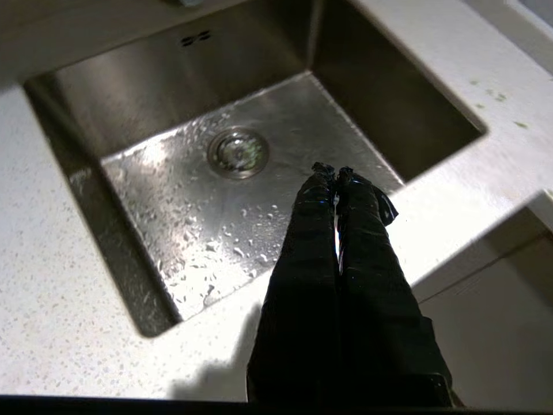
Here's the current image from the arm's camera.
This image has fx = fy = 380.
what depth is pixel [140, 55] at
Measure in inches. 22.9
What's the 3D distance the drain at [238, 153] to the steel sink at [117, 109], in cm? 21.6
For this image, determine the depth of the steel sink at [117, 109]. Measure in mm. 634
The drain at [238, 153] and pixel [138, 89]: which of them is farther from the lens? drain at [238, 153]
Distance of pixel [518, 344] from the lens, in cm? 67.5
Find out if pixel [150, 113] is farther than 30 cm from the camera yes
